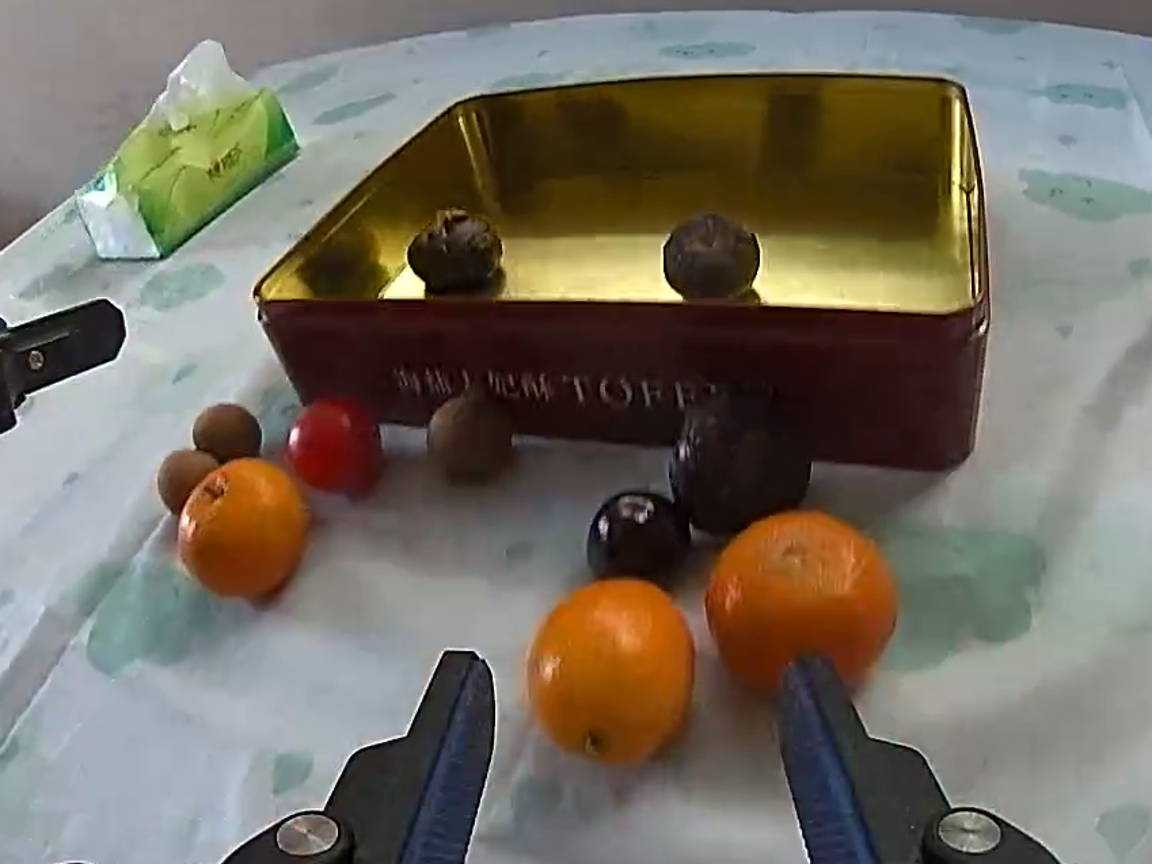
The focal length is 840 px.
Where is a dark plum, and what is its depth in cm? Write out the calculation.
Position in the image: (635, 536)
Edge pixels: (588, 531), (692, 541)
Span in pixels = √((692 − 588)² + (541 − 531)²) = 104 px
Actual span ≈ 2.6 cm
Distance = focal length × actual span / span in pixels = 840 × 2.6 / 104 = 21.0 cm
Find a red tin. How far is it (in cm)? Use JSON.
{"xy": [639, 381], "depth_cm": 23.2}
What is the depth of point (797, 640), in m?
0.167
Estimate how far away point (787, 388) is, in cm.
21.7
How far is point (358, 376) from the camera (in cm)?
26.6
